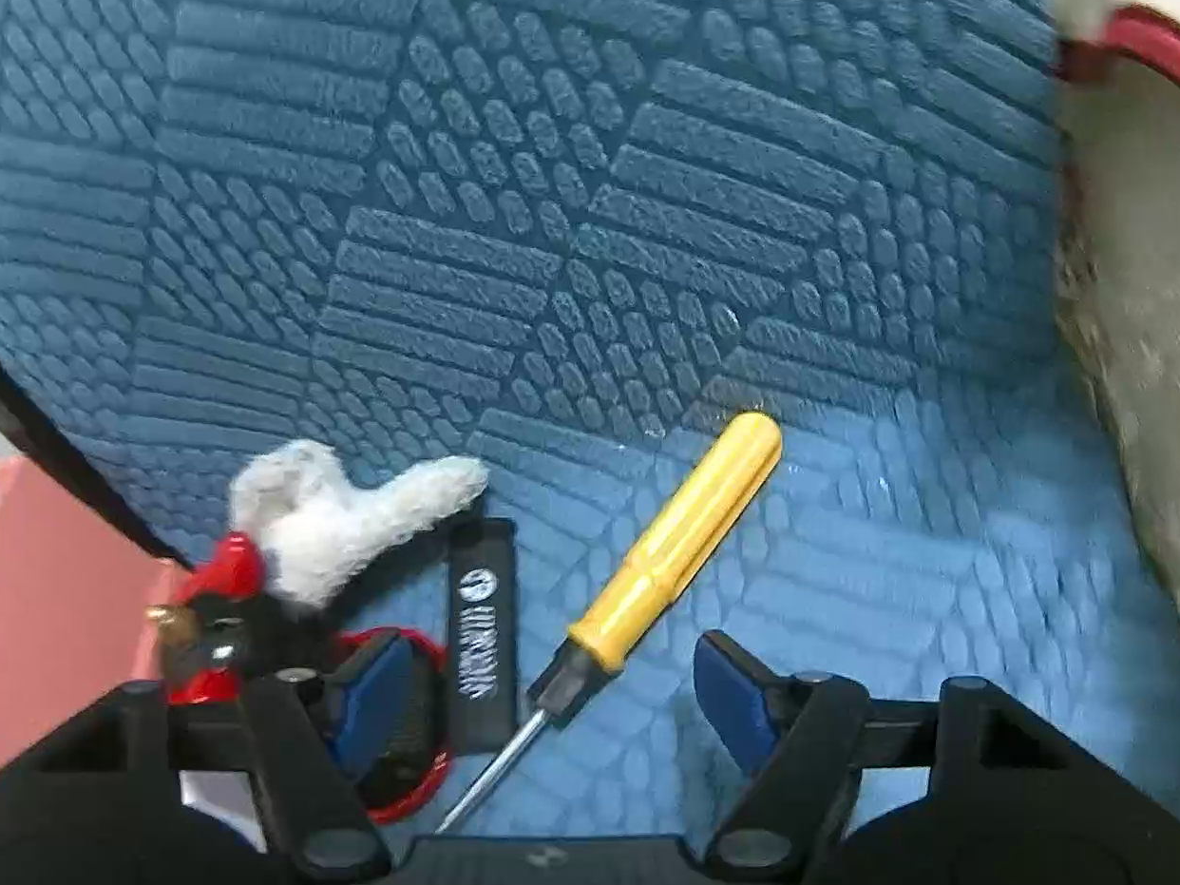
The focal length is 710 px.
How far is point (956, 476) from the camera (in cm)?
19.0
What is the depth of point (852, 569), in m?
0.19
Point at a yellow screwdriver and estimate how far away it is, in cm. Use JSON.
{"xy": [656, 568], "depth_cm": 19.8}
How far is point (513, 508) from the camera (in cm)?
25.3
